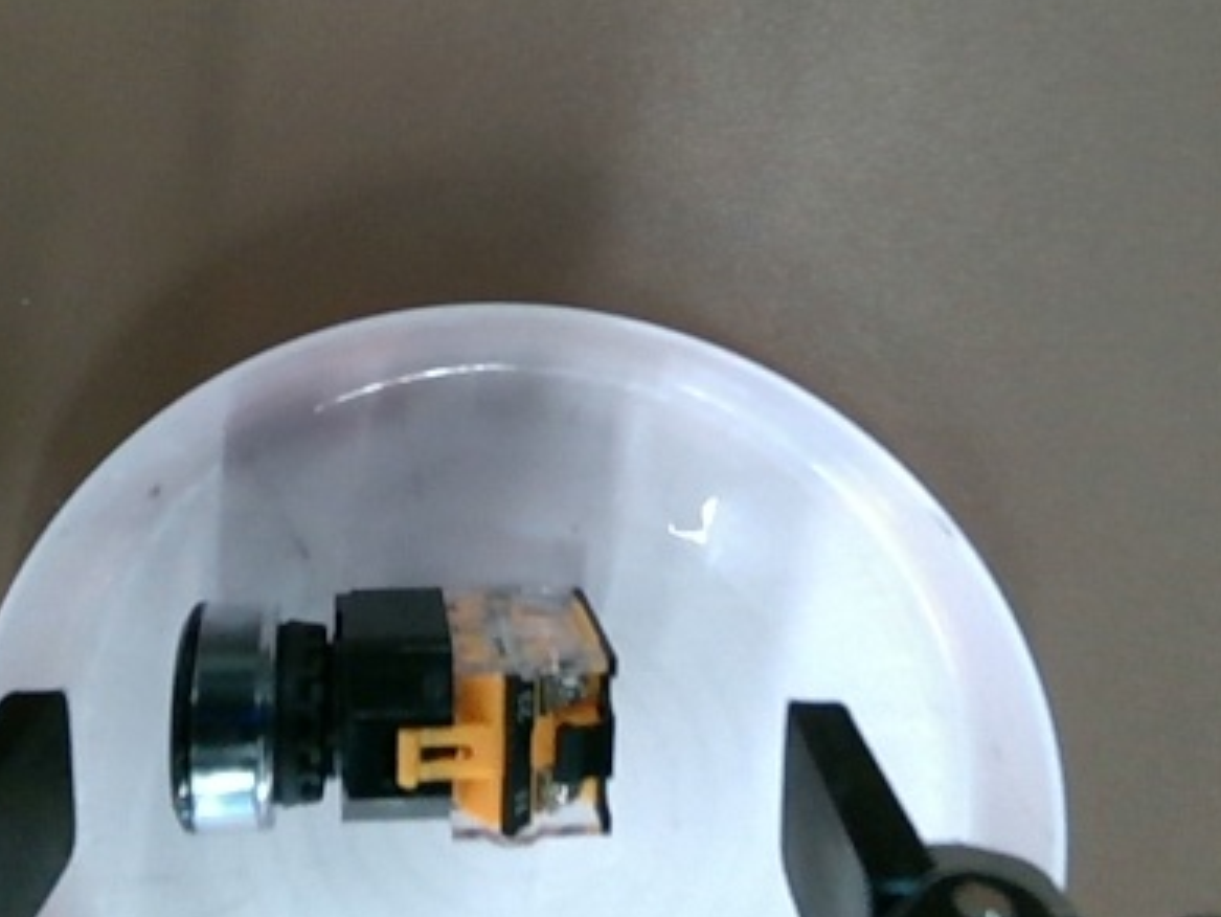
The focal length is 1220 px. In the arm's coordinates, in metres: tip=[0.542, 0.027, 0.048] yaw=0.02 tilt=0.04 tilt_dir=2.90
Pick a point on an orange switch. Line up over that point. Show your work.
Orange switch: pixel (403, 711)
Going straight down, the gripper lands at: (452, 667)
Gap right in the image ≈ -0.007 m
Gap up in the image ≈ -0.005 m
Image right, in the arm's axes = (cos(yaw), sin(yaw)) = (cos(0.02), sin(0.02)) = (1.000, 0.020)
Image up, in the arm's axes = (-sin(yaw), cos(yaw)) = (-0.020, 1.000)
Move = gap right × image right + gap up × image up = -0.007 × (1.000, 0.020) + (-0.005) × (-0.020, 1.000) = (-0.007, -0.005) m
Goal = tip + move = (0.542, 0.027) + (-0.007, -0.005) = (0.535, 0.022) m
Distance to move = √((-0.007)² + (-0.005)²) = 0.009 m
Lined up already (within 0.02 m)? 0.009 < 0.02, so yes
